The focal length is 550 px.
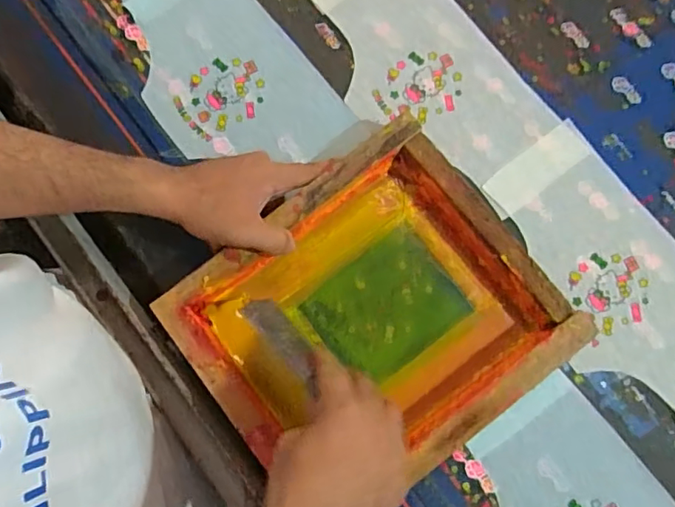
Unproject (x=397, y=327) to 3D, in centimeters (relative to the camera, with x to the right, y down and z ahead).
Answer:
(5.5, 6.7, 50.2)

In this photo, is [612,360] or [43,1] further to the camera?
[43,1]

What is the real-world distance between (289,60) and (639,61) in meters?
0.361

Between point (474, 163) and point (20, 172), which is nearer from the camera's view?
point (20, 172)

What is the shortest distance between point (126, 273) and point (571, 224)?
42.4 centimetres

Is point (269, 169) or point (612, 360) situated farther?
point (612, 360)

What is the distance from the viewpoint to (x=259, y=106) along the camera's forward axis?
1.794 feet

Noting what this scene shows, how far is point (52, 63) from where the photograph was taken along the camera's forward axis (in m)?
0.558

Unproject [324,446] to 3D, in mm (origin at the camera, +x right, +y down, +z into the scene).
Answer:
(-8, 116, 330)

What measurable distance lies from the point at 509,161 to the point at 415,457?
0.292 metres

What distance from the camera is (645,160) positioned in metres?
0.556

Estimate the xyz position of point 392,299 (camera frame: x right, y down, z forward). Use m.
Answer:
(0.051, 0.043, 0.508)

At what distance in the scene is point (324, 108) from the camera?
549 millimetres

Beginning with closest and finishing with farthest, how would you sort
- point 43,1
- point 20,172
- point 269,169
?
1. point 20,172
2. point 269,169
3. point 43,1

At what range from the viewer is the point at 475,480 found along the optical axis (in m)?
0.485

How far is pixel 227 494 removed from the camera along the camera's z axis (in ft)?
1.603

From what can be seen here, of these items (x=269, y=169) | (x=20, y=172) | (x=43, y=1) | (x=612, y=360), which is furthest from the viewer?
(x=43, y=1)

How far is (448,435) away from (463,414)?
0.82 inches

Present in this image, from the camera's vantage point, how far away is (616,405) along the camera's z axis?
19.77 inches

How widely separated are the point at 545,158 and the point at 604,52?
13.9 centimetres

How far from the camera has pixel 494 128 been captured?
0.544 meters

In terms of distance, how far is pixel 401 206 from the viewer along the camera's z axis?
20.70 inches

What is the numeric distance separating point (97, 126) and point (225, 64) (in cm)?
14.7
